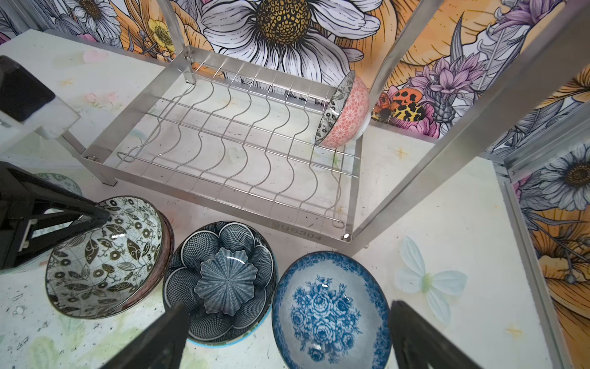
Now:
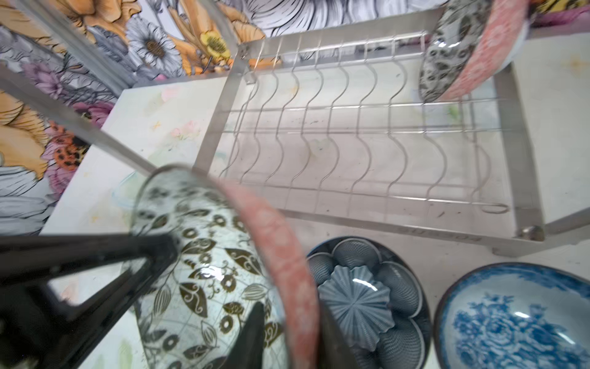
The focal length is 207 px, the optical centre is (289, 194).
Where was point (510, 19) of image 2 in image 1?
[357, 109]
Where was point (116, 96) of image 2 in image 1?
[16, 31]
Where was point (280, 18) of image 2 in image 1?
[229, 42]
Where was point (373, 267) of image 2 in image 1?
[250, 251]
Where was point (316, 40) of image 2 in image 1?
[254, 72]
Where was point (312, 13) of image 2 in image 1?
[256, 51]
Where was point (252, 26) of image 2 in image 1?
[202, 36]
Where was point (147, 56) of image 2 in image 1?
[78, 10]
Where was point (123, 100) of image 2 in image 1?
[26, 39]
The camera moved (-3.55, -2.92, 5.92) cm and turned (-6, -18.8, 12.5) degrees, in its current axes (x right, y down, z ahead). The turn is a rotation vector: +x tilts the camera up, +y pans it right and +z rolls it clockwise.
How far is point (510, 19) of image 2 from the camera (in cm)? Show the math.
Match in image 1: (357, 109)
Lens distortion: small, but non-square pixels can throw off triangulation
Depth ≈ 17.5 cm
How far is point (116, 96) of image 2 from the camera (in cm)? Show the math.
Match in image 1: (16, 31)
Lens distortion: small, but non-square pixels can throw off triangulation
Depth ≈ 60.9 cm
